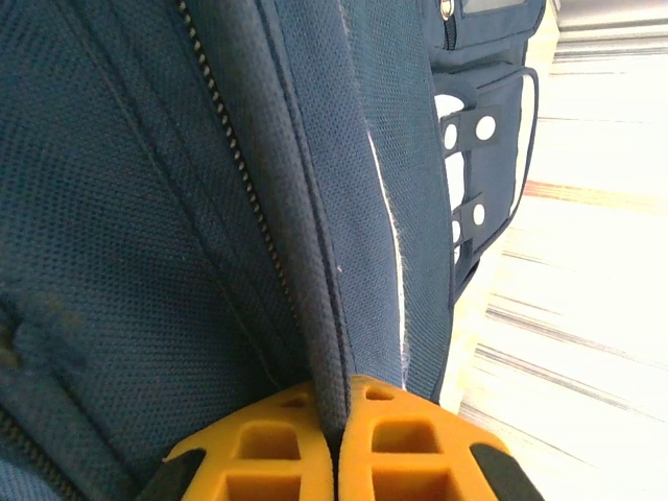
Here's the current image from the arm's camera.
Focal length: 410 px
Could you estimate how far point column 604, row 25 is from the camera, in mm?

About 638 mm.

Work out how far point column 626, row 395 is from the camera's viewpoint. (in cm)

About 59.8 cm.

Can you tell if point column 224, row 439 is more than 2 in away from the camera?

Yes.

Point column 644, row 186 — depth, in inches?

About 23.7 in.

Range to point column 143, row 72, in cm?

About 6.2 cm.

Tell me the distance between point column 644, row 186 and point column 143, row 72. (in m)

About 0.735 m.

